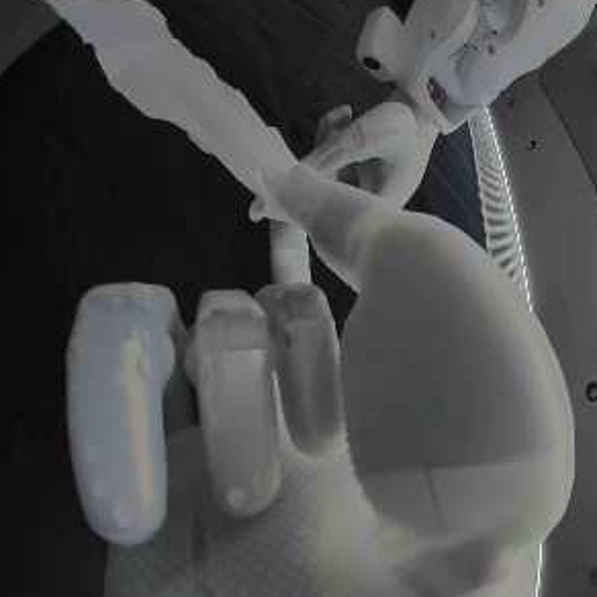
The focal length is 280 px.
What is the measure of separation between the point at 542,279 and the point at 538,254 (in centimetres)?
13.6

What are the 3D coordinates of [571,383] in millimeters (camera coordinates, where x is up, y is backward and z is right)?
(-364, -856, 1246)

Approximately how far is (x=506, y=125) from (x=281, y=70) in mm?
1969

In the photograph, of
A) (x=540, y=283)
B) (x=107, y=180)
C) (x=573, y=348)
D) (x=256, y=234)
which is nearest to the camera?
(x=107, y=180)

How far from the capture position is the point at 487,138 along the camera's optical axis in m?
1.715

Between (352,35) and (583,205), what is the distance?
1.494 meters

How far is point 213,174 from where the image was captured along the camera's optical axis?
58.2 cm

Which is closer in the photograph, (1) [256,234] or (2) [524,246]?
(1) [256,234]

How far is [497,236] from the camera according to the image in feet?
4.690

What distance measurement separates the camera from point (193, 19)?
0.622 m

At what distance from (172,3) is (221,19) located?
0.164 m

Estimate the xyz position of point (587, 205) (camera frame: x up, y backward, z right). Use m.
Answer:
(0.375, -0.919, 1.568)

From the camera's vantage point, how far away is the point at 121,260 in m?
0.446

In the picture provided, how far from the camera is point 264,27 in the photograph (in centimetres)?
77.4

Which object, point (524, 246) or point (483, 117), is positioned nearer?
point (524, 246)

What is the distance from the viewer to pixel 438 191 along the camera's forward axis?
1.232 m

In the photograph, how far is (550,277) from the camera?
1.079 metres

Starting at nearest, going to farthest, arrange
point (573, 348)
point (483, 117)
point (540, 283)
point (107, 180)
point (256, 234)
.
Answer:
point (107, 180) → point (256, 234) → point (573, 348) → point (540, 283) → point (483, 117)

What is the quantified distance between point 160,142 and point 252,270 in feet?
1.008

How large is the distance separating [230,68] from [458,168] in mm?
1497

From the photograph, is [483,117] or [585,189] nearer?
[585,189]

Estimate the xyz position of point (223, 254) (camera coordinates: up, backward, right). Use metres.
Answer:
(0.071, -0.563, -0.156)

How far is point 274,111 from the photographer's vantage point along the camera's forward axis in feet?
2.370
